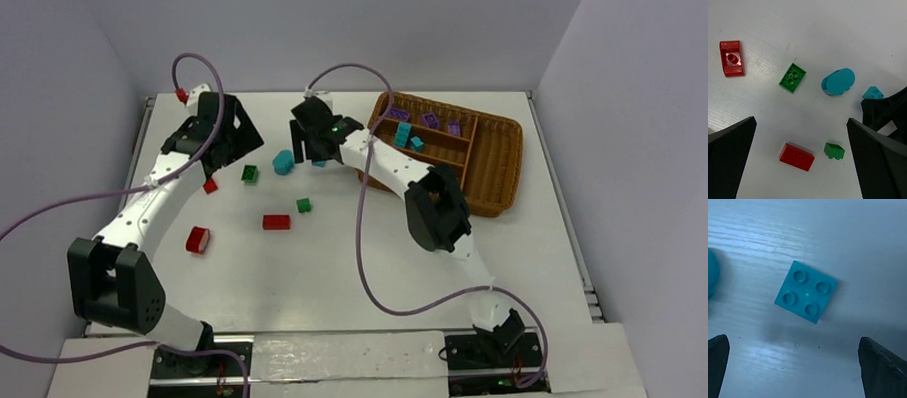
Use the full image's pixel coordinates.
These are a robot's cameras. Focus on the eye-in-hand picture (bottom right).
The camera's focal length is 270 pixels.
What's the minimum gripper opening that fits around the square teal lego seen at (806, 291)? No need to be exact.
Approximately 3 centimeters.
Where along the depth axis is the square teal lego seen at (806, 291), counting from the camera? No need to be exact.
Approximately 17 centimeters.
